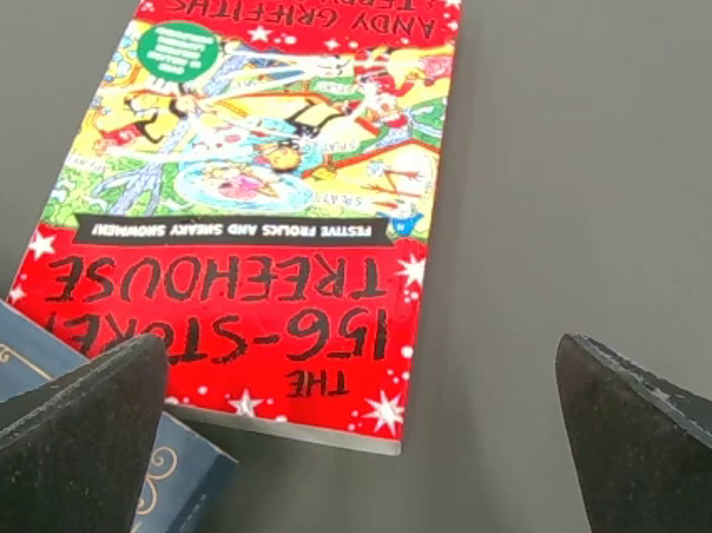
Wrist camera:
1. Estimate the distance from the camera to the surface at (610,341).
22.3 centimeters.
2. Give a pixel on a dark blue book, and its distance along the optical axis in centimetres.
(2,341), 18.5 centimeters
